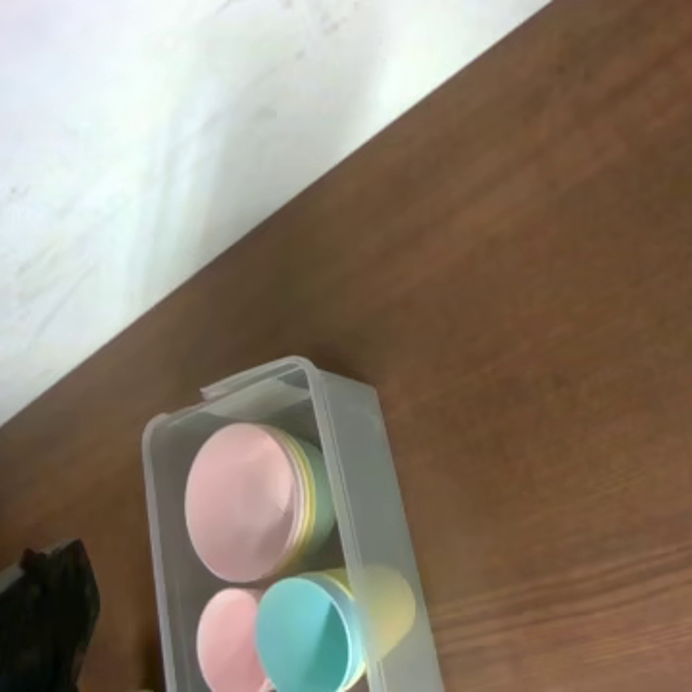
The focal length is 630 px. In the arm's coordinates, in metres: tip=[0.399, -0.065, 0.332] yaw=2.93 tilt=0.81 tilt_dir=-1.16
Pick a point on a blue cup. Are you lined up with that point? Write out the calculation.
Blue cup: pixel (308, 625)
Going straight down, the gripper lands at: (688, 499)
Gap right in the image ≈ -0.218 m
Gap up in the image ≈ -0.082 m
Image right, in the arm's axes = (cos(yaw), sin(yaw)) = (cos(2.93), sin(2.93)) = (-0.978, 0.210)
Image up, in the arm's axes = (-sin(yaw), cos(yaw)) = (-0.210, -0.978)
Move = gap right · image right + gap up · image up = -0.218 · (-0.978, 0.210) + (-0.082) · (-0.210, -0.978) = (0.230, 0.034) m
Goal = tip + move = (0.399, -0.065) + (0.230, 0.034) = (0.629, -0.031) m
Distance to move = √(0.230² + 0.034²) = 0.232 m
Lined up (within 0.02 m)? 0.232 ≥ 0.02, so no
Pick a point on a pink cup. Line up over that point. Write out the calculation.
Pink cup: pixel (243, 487)
Going straight down, the gripper lands at: (688, 499)
Gap right in the image ≈ -0.320 m
Gap up in the image ≈ 0.002 m
Image right, in the arm's axes = (cos(yaw), sin(yaw)) = (cos(2.93), sin(2.93)) = (-0.978, 0.210)
Image up, in the arm's axes = (-sin(yaw), cos(yaw)) = (-0.210, -0.978)
Move = gap right · image right + gap up · image up = -0.320 · (-0.978, 0.210) + 0.002 · (-0.210, -0.978) = (0.313, -0.069) m
Goal = tip + move = (0.399, -0.065) + (0.313, -0.069) = (0.712, -0.134) m
Distance to move = √(0.313² + (-0.069)²) = 0.321 m
Lined up to begin with (within 0.02 m)? 0.321 ≥ 0.02, so no
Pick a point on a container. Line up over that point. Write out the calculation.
Container: pixel (287, 395)
Going straight down, the gripper lands at: (688, 499)
Gap right in the image ≈ -0.281 m
Gap up in the image ≈ 0.075 m
Image right, in the arm's axes = (cos(yaw), sin(yaw)) = (cos(2.93), sin(2.93)) = (-0.978, 0.210)
Image up, in the arm's axes = (-sin(yaw), cos(yaw)) = (-0.210, -0.978)
Move = gap right · image right + gap up · image up = -0.281 · (-0.978, 0.210) + 0.075 · (-0.210, -0.978) = (0.259, -0.132) m
Goal = tip + move = (0.399, -0.065) + (0.259, -0.132) = (0.658, -0.197) m
Distance to move = √(0.259² + (-0.132)²) = 0.291 m
Lined up to begin with (within 0.02 m)? 0.291 ≥ 0.02, so no
